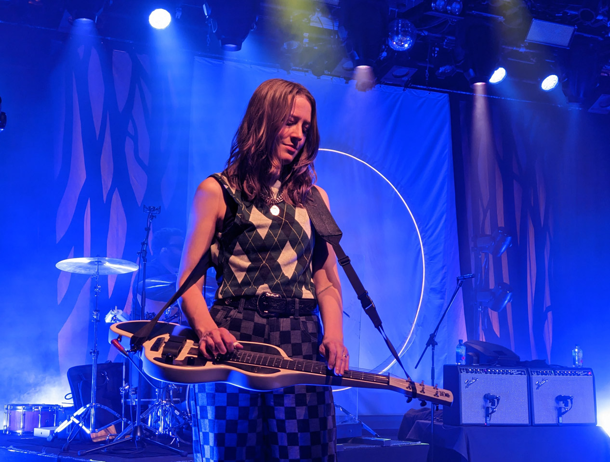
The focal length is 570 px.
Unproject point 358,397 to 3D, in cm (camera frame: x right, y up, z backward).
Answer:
(64, -200, -681)

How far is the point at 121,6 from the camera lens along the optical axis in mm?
6297

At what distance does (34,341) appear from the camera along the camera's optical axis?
20.2 feet

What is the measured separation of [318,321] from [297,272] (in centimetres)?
18

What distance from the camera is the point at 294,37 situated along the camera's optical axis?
255 inches

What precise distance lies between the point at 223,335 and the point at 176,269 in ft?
15.1

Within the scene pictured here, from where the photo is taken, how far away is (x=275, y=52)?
682 centimetres

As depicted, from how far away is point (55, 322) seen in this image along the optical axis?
6.23 meters

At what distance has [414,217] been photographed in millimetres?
7336

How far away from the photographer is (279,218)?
1841 mm

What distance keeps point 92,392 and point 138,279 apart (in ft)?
5.13

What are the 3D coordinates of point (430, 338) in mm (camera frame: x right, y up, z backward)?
(1209, -1028, -5445)

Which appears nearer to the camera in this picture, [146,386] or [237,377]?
[237,377]

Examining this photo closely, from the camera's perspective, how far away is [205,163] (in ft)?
21.6

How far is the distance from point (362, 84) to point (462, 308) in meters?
3.18

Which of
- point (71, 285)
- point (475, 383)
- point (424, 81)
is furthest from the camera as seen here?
point (424, 81)

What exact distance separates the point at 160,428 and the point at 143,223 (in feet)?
8.03

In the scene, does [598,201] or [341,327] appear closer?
[341,327]

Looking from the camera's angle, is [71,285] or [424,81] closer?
[71,285]

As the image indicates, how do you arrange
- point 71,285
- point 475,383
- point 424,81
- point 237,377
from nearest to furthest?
point 237,377
point 475,383
point 71,285
point 424,81

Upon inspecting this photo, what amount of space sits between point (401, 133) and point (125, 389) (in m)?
4.58

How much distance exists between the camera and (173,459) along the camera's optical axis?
13.0 ft

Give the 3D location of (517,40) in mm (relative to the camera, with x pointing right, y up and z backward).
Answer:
(2451, 2200, -6555)
